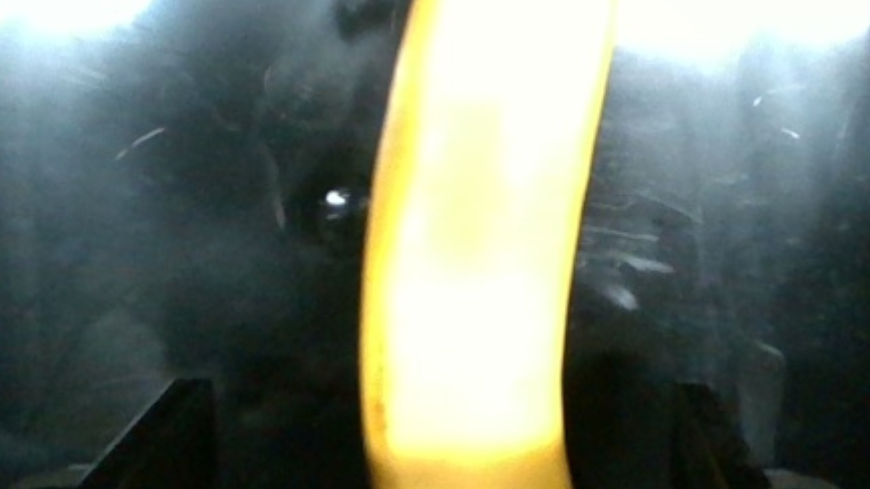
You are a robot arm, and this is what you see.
Prompt: Is 10 cm more than the distance from the fingertips to the banana at (494,203)?
Response: yes

